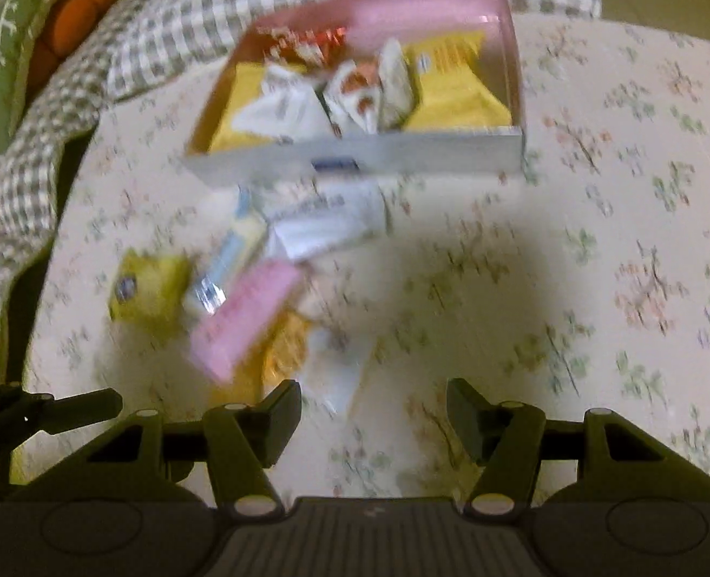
depth of the pink packet at pixel column 247, row 317
Report lengths in metres.
around 0.233 meters

Can you tell how far the point at column 212, row 359 is from the camera? Report lengths in metres.
around 0.226 meters

the point at column 672, row 388 or the point at column 658, row 242 nearer to camera
the point at column 672, row 388

how far away is the point at column 375, row 435 from the camera in this shot
Report lengths in metres.
around 0.216 meters

